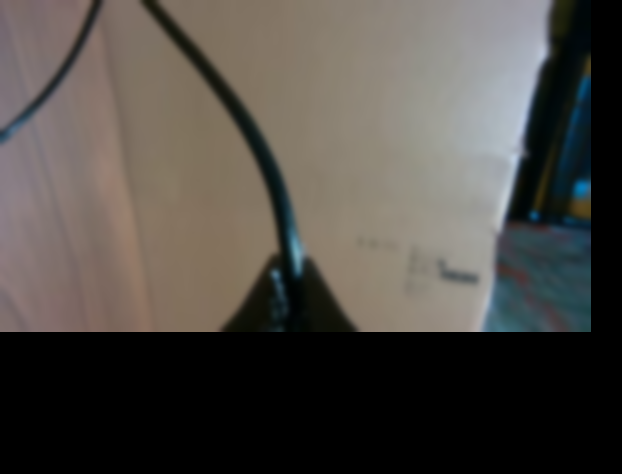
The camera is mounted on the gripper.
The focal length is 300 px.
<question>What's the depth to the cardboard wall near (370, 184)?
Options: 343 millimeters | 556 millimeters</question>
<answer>556 millimeters</answer>
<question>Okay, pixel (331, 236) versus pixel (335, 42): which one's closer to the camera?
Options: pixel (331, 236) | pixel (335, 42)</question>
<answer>pixel (335, 42)</answer>
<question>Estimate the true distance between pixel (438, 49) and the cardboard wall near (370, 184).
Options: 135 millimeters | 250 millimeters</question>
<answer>250 millimeters</answer>
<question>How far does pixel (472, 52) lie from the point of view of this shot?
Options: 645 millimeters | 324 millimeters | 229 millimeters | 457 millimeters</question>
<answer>457 millimeters</answer>
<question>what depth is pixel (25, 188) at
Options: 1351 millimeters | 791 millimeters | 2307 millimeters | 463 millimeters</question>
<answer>463 millimeters</answer>
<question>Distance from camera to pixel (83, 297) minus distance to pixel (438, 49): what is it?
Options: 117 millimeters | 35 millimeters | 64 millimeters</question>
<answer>117 millimeters</answer>
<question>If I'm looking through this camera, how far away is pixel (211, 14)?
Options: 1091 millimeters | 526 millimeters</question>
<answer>526 millimeters</answer>
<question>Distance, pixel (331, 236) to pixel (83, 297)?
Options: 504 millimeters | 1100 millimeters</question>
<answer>504 millimeters</answer>
